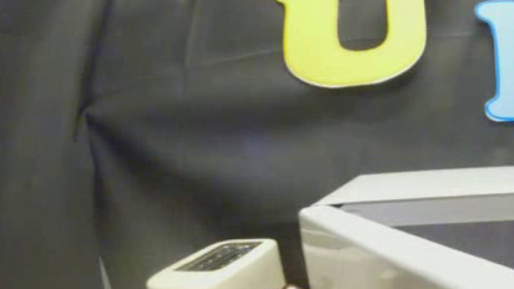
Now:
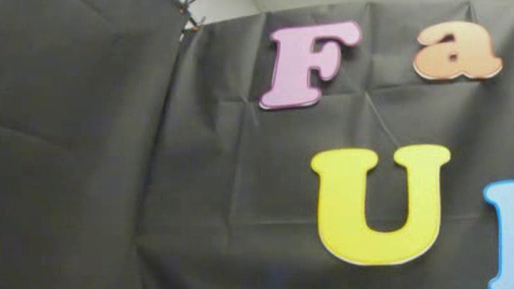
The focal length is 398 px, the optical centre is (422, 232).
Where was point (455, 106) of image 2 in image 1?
out of view
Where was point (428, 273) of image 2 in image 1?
[413, 96]
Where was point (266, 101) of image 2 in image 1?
out of view
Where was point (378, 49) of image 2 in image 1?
out of view
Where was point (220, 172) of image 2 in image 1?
[174, 21]
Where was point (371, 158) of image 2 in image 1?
out of view
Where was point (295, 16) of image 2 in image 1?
out of view
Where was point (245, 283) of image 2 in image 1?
[203, 130]
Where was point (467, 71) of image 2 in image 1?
out of view
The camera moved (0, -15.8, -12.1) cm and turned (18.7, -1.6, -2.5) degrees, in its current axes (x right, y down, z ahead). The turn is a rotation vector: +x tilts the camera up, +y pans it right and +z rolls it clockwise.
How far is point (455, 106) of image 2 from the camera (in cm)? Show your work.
Same point in image 1: out of view, so can't triangulate
Depth by eye ≈ 104.1 cm
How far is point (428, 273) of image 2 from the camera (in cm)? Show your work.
Same point in image 1: (413, 96)
Lens distortion: too large to triangulate
Depth by eye ≈ 94.4 cm
